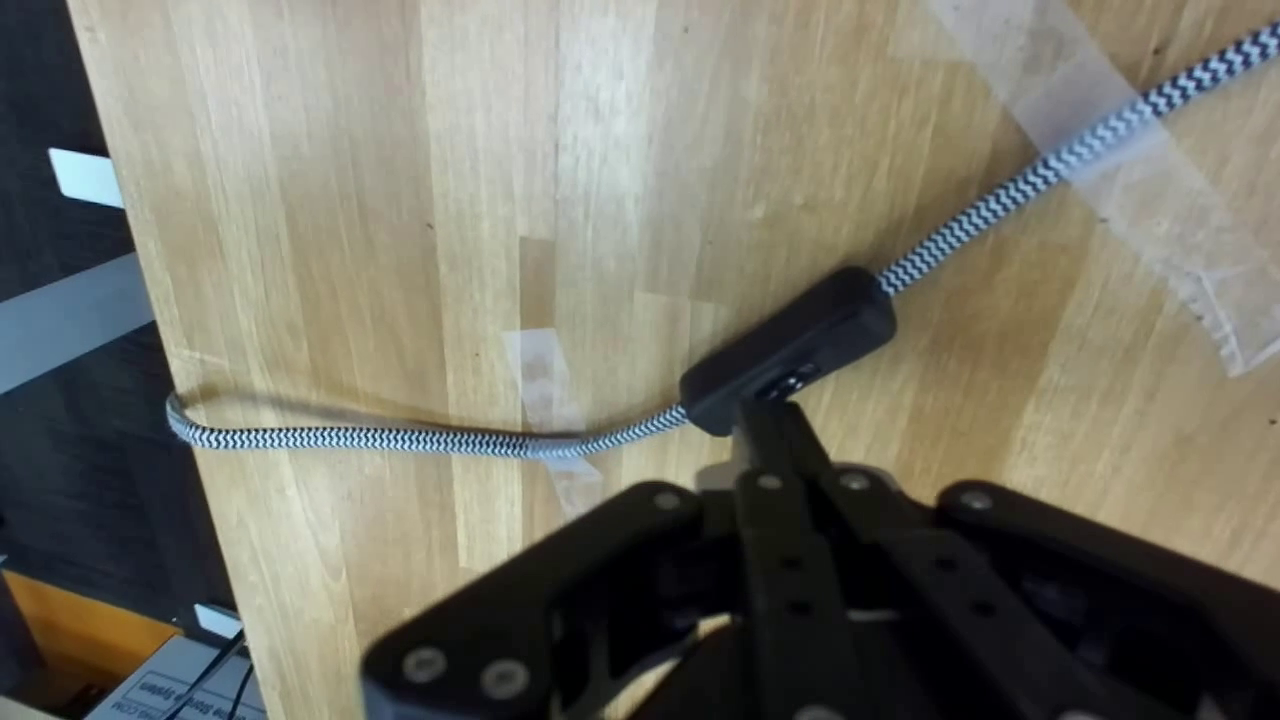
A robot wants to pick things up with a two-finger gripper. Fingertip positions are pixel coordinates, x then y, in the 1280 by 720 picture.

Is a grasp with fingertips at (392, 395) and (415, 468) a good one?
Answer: Yes

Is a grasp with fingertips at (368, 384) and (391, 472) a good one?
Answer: Yes

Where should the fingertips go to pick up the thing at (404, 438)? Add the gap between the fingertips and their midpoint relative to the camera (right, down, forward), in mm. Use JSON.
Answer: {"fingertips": [[394, 393], [421, 469]], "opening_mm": 30, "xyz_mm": [-77, 23, 244]}

